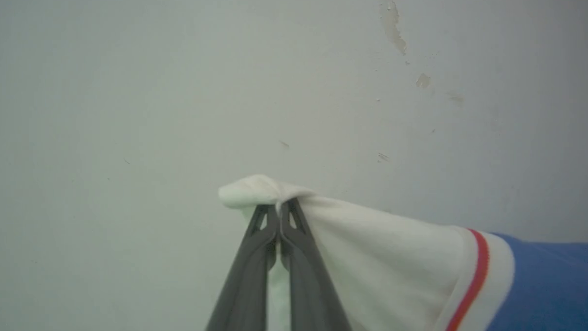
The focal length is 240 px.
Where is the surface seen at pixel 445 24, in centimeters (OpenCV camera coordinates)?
(18.2, -17.0, 28.4)

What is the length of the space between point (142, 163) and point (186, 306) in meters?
0.20

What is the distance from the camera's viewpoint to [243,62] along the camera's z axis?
11.19 inches

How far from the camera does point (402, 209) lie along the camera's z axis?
295 mm

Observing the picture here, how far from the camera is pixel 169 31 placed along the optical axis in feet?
0.92

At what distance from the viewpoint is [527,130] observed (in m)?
0.29

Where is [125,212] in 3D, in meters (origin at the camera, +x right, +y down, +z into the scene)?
(-0.213, 0.060, 0.293)

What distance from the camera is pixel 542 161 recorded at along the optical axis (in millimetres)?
291

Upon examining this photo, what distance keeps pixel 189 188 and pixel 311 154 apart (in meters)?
0.15

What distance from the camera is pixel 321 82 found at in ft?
0.94

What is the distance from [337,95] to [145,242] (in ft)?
0.99

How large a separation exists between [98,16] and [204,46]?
142mm

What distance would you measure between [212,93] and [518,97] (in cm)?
37.1

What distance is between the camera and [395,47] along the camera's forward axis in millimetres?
286

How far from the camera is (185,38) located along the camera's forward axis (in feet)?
0.92

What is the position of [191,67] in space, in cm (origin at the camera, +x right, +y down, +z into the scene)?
(-12.3, -11.8, 28.2)

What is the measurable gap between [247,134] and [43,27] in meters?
0.30

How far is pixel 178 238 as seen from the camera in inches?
11.77
